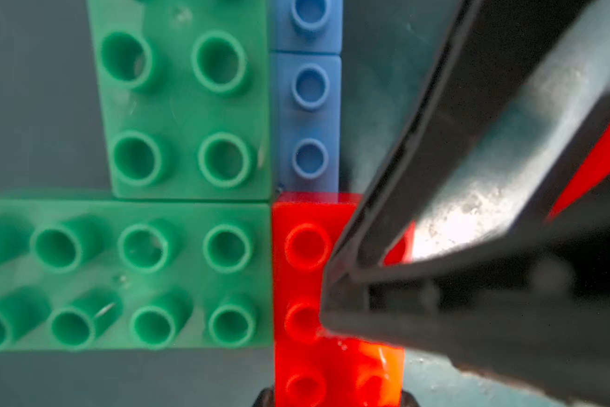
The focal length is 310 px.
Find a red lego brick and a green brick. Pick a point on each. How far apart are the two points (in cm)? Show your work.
Red lego brick: pixel (337, 376), depth ~ 7.8 cm
Green brick: pixel (92, 271), depth ~ 6.9 cm
Gap across the image ~ 6.0 cm
Depth gap = 7.8 - 6.9 = 0.9 cm
Distance = sqrt(gap across the image**2 + depth gap**2) = sqrt(6.0**2 + 0.9**2) = 6.1 cm
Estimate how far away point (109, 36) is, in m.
0.06
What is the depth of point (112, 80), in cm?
6.3
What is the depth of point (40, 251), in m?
0.06
